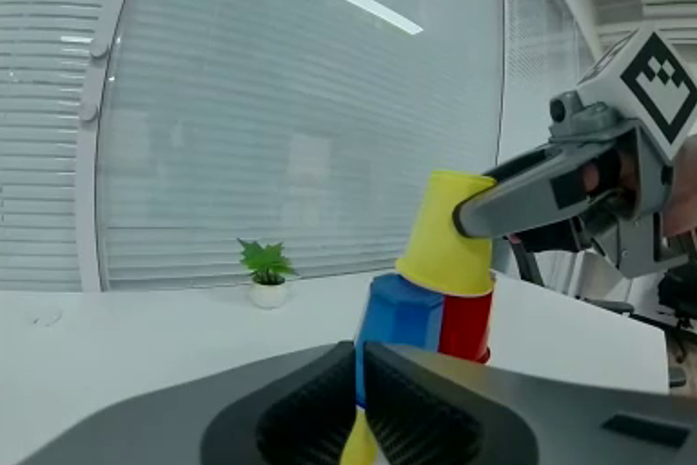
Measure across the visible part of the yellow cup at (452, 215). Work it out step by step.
Real size ≈ 7.9 cm
Edges: (442, 293), (459, 173)
Size in the image = sqrt((459 - 442)^2 + (293 - 173)^2) = 121 px
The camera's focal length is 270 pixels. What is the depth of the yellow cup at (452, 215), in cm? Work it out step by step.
Distance = focal length * real size / size in the image = 270 * 7.9 / 121 = 17.6 cm
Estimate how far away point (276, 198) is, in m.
0.511
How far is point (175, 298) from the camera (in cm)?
37.9
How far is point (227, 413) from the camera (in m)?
0.057
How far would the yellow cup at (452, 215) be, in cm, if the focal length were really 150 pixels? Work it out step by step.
Distance = focal length * real size / size in the image = 150 * 7.9 / 121 = 9.8 cm
